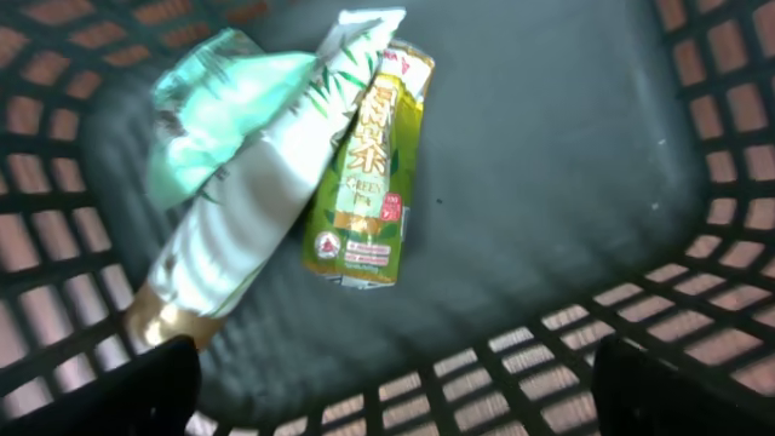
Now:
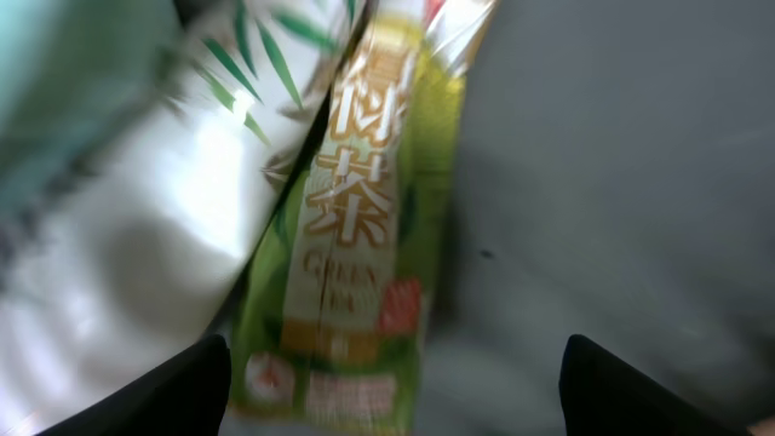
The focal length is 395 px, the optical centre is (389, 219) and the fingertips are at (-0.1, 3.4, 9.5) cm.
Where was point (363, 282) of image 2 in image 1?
[374, 191]
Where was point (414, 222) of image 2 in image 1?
[398, 167]
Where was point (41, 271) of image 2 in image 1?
[220, 188]
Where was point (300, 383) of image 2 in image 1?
[344, 244]
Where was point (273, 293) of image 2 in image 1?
[330, 199]
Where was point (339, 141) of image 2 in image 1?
[364, 125]
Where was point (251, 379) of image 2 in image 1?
[317, 248]
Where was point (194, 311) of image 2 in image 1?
[289, 212]
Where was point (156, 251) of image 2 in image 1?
[276, 178]
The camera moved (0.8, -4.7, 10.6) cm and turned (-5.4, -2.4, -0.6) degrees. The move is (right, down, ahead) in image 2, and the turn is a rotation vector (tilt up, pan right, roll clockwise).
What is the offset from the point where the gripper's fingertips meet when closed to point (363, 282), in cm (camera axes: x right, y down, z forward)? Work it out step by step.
Same point in image 1: (374, 191)
Lens distortion: small
Corrected for the turn = (374, 191) rotated by (5.4, 2.4, 0.6) degrees = (391, 153)
Disparity in y = 153 - 282 = -129 px
Pixels from centre = 153 - 219 = -66 px
Depth = (focal length · move down - pixels from centre · move ahead) / disparity = (395 · (-4.7) - (-66) · 10.6) / (-129) = (-1856.5 - (-699.6)) / (-129) = -1156.9 / (-129) = 9.0 cm
Right of the camera = (x - centre x) · depth / focal length = (363 - 389) · 9.0 / 395 = -0.6 cm
Down from the camera = (y - centre y) · depth / focal length = (282 - 219) · 9.0 / 395 = 1.4 cm
From the fingertips = (right, down, depth) - fingertips = (-0.6, 1.4, 9.0) - (-0.1, 3.4, 9.5) = (-0.5, -2.0, -0.5) cm
Is that point where the fingertips would close? no
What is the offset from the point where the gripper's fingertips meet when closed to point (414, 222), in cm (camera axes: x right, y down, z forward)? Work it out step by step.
Same point in image 1: (398, 167)
Lens distortion: small
Corrected for the turn = (398, 167) rotated by (5.4, 2.4, 0.6) degrees = (416, 129)
Disparity in y = 129 - 222 = -93 px
Pixels from centre = 129 - 219 = -90 px
Depth = (focal length · move down - pixels from centre · move ahead) / disparity = (395 · (-4.7) - (-90) · 10.6) / (-93) = (-1856.5 - (-954)) / (-93) = -902.5 / (-93) = 9.7 cm
Right of the camera = (x - centre x) · depth / focal length = (414 - 389) · 9.7 / 395 = 0.6 cm
Down from the camera = (y - centre y) · depth / focal length = (222 - 219) · 9.7 / 395 = 0.1 cm
From the fingertips = (right, down, depth) - fingertips = (0.6, 0.1, 9.7) - (-0.1, 3.4, 9.5) = (0.7, -3.3, 0.2) cm
Is that point where the fingertips would close? no
